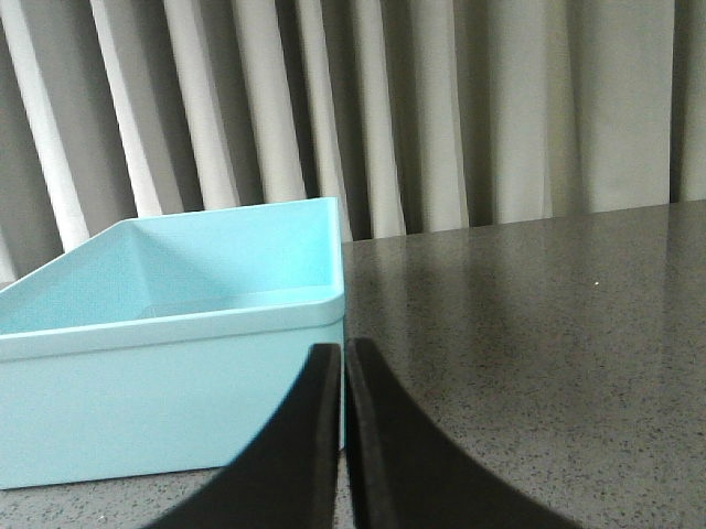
larger camera distance the spot at pixel (493, 288) or the spot at pixel (463, 263) ... the spot at pixel (463, 263)
farther from lens, the spot at pixel (142, 299) or the spot at pixel (190, 90) ... the spot at pixel (190, 90)
farther from viewpoint the spot at pixel (686, 18) vs the spot at pixel (412, 386) ... the spot at pixel (686, 18)
